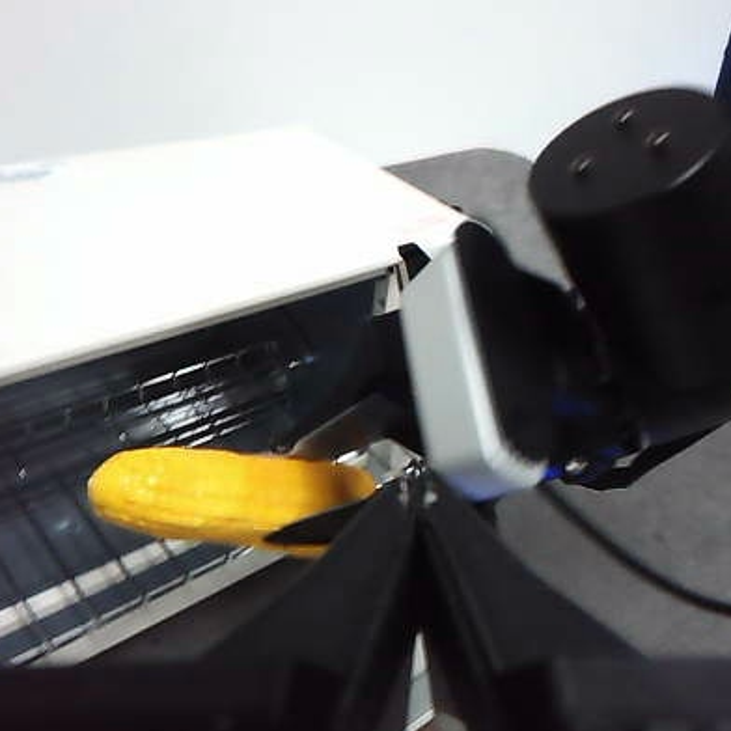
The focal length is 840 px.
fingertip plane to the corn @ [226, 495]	13.3 centimeters
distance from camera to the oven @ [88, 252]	41.9 centimeters
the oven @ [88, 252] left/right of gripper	Left
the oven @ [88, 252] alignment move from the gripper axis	16.3 centimeters left, 4.1 centimeters down
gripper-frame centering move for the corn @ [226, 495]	6.3 centimeters left, 7.6 centimeters down
